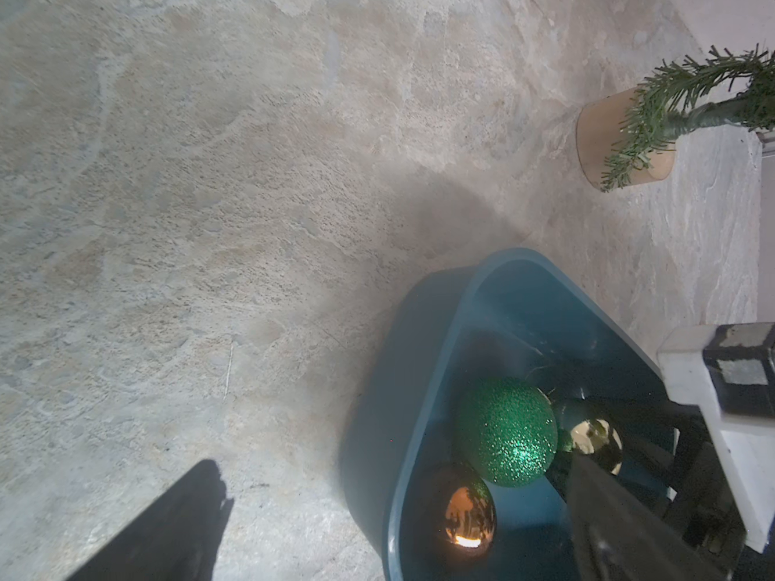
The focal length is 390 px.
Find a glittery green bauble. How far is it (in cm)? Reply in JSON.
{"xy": [504, 417], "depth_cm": 21.1}
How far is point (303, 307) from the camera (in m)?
0.194
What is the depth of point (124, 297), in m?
0.154
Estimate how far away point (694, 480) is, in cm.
21.0
